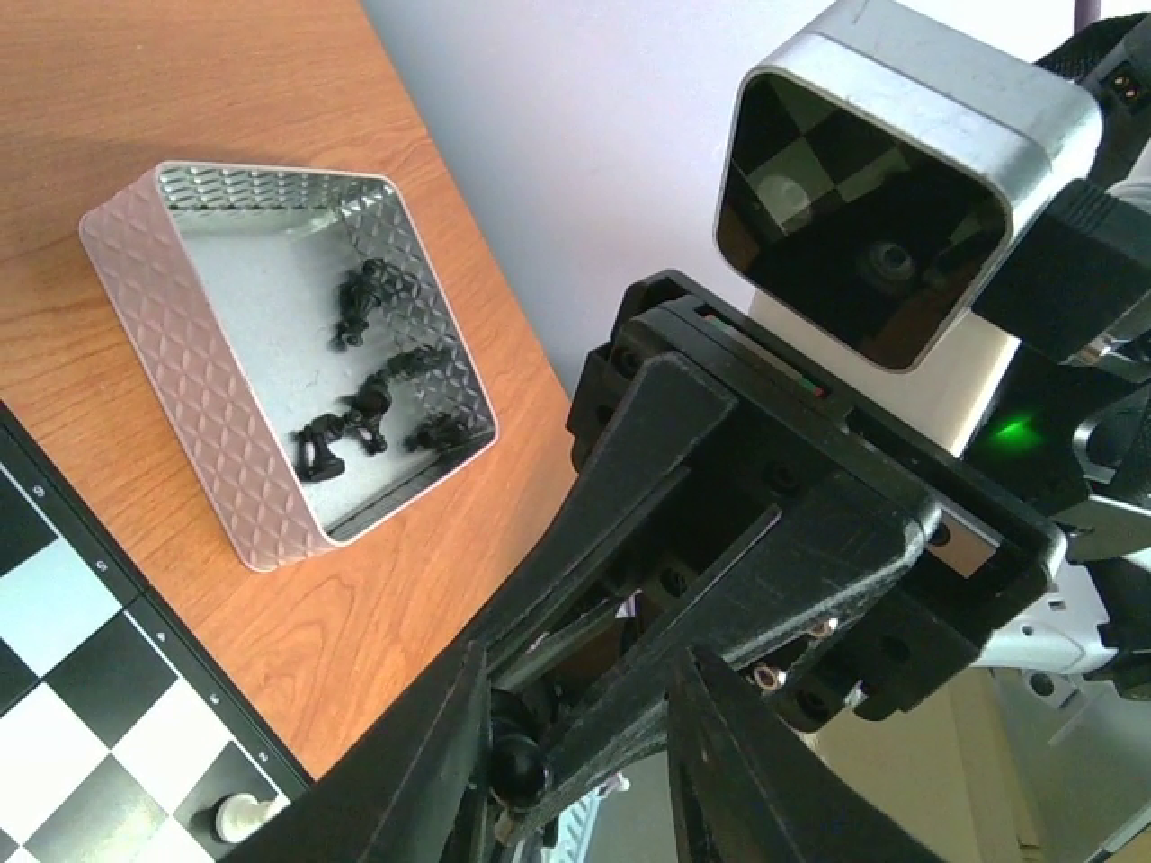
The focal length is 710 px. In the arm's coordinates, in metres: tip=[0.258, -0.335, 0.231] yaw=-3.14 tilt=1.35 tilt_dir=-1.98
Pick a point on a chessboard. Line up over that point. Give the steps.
Chessboard: pixel (130, 736)
Where the gripper would land: (497, 706)
Error right in the picture ≈ 0.053 m (measured parallel to the ground, though from here the point appears left of the landing spot)
Error up in the picture ≈ 0.033 m (measured parallel to the ground, though from here the point appears below the landing spot)
Picture right, in the arm's axes = (cos(yaw), sin(yaw)) = (cos(-3.14), sin(-3.14)) = (-1.000, -0.002)
Picture up, in the arm's axes = (-sin(yaw), cos(yaw)) = (0.002, -1.000)
Move = error right × picture right + error up × picture up = 0.053 × (-1.000, -0.002) + 0.033 × (0.002, -1.000) = (-0.053, -0.033) m
New position = tip + move = (0.258, -0.335) + (-0.053, -0.033) = (0.205, -0.368) m
Distance to move = √((-0.053)² + (-0.033)²) = 0.062 m
Already lined up (within 0.02 m)? 0.062 ≥ 0.02, so no
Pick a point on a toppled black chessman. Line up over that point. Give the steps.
Toppled black chessman: pixel (441, 432)
Where the gripper would land: (497, 706)
Error right in the picture ≈ 0.173 m (measured parallel to the ground, though from here the point appears left of the landing spot)
Error up in the picture ≈ 0.244 m
Picture right, in the arm's axes = (cos(yaw), sin(yaw)) = (cos(-3.14), sin(-3.14)) = (-1.000, -0.002)
Picture up, in the arm's axes = (-sin(yaw), cos(yaw)) = (0.002, -1.000)
Move = error right × picture right + error up × picture up = 0.173 × (-1.000, -0.002) + 0.244 × (0.002, -1.000) = (-0.173, -0.244) m
New position = tip + move = (0.258, -0.335) + (-0.173, -0.244) = (0.085, -0.579) m
Distance to move = √((-0.173)² + (-0.244)²) = 0.299 m
Already lined up (within 0.02 m)? 0.299 ≥ 0.02, so no
